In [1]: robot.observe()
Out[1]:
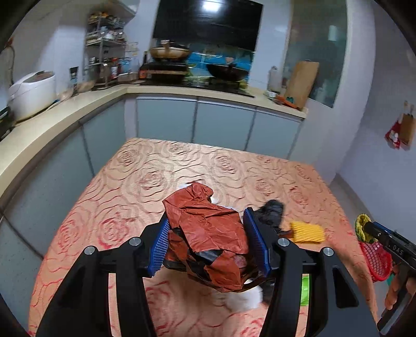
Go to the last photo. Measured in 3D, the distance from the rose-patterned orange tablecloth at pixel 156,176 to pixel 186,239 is 28 centimeters.
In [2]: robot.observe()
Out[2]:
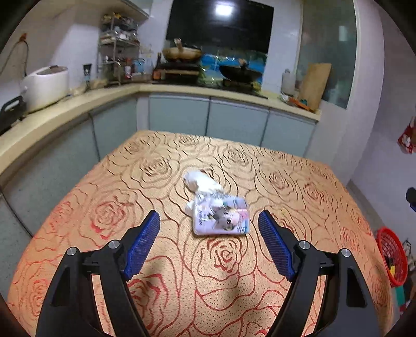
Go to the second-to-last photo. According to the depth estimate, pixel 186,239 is 9 centimeters from the camera.
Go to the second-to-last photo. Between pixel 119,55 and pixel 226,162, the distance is 136 centimeters.
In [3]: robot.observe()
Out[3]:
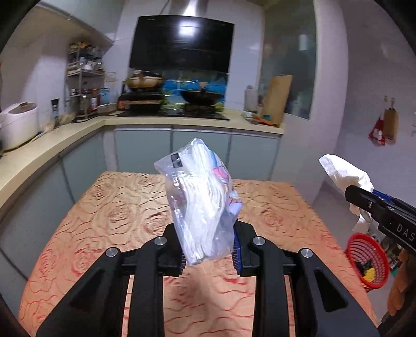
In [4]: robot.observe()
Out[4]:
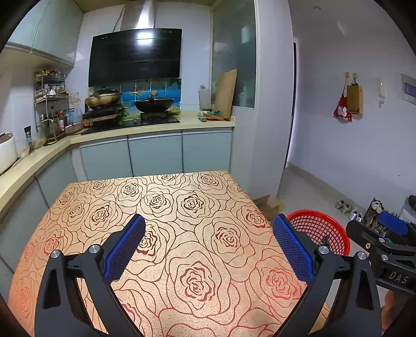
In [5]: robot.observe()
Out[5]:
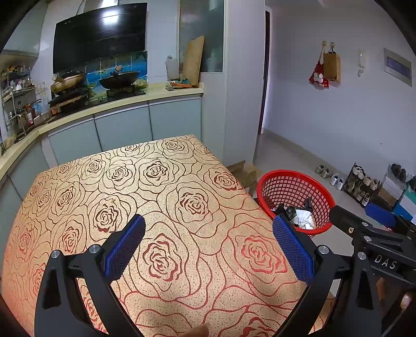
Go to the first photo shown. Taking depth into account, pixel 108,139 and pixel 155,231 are 78 centimeters apart.
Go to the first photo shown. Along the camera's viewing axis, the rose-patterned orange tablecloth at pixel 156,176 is 35 centimeters out.
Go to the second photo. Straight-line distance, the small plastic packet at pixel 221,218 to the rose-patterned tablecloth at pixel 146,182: 16 centimeters.
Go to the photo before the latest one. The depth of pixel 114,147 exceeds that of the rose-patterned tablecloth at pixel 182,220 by 54 centimeters.
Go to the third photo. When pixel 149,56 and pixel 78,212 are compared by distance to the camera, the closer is pixel 78,212.
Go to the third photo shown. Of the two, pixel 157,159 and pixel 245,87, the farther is pixel 245,87.
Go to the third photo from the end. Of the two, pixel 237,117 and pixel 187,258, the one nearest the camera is pixel 187,258.
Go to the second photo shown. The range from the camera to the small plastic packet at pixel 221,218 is 19 centimeters.
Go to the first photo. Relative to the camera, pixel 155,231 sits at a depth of 8 centimeters.
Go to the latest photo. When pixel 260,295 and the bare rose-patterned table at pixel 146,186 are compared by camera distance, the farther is the bare rose-patterned table at pixel 146,186.
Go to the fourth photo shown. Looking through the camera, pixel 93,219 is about 33 centimeters away.
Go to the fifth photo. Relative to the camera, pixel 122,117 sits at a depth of 85 centimeters.
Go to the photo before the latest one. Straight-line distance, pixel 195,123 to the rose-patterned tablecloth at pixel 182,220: 86 centimeters.
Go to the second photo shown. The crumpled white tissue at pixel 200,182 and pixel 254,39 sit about 136 centimeters from each other.
